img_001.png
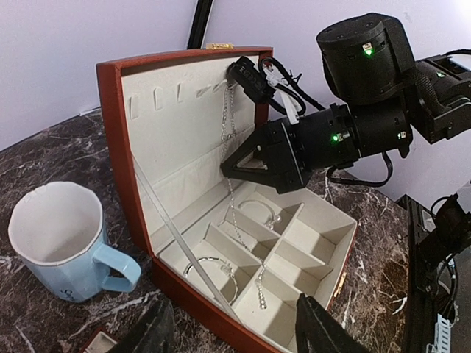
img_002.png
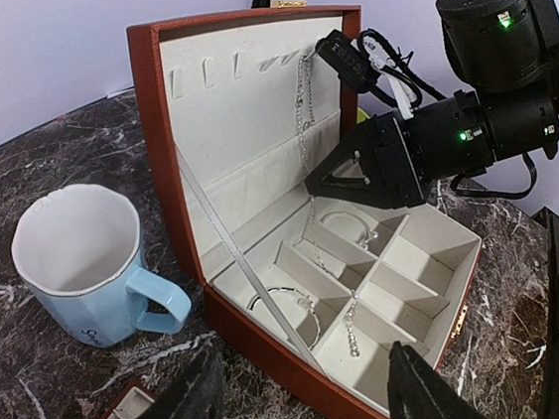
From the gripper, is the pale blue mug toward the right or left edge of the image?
Left.
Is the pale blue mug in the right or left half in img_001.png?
Left.
